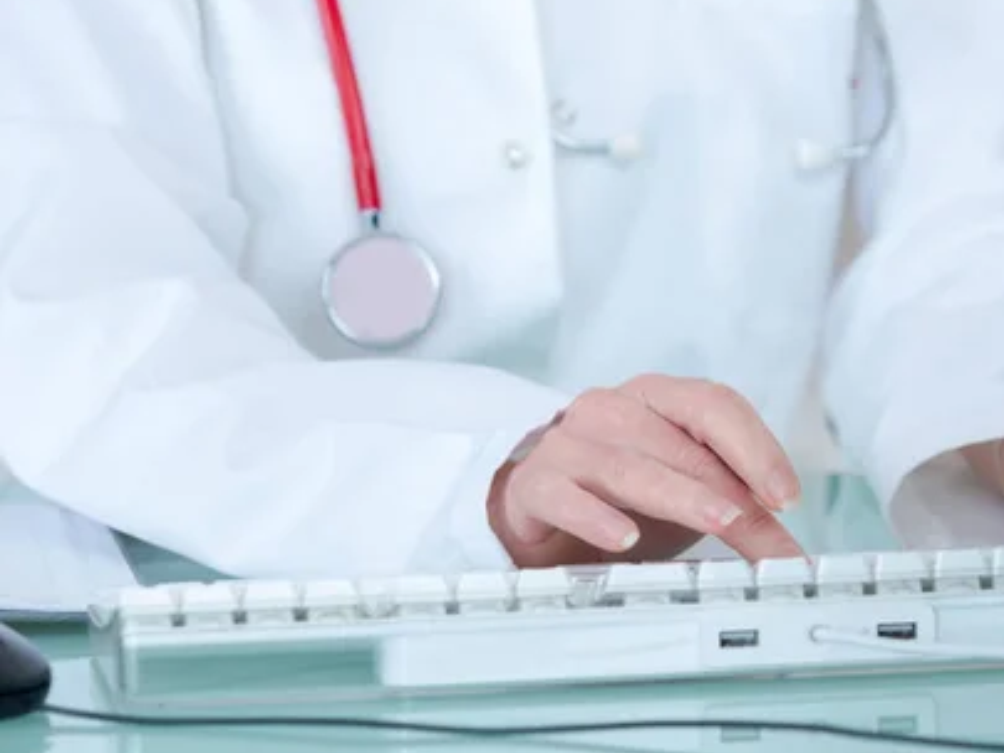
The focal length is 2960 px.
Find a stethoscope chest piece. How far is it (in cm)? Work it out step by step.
Position in the image: (380, 291)
Edges: (321, 288), (440, 291)
Size in pixels = √((440 − 321)² + (291 − 288)²) = 119 px
Physical size ≈ 5.1 cm
Depth = focal length × physical size ÷ size in pixels = 2960 × 5.1 ÷ 119 = 126.9 cm
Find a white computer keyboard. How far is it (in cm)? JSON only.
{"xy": [757, 610], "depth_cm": 84.5}
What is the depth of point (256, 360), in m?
1.099
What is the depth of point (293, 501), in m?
1.030
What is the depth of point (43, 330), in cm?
107.6
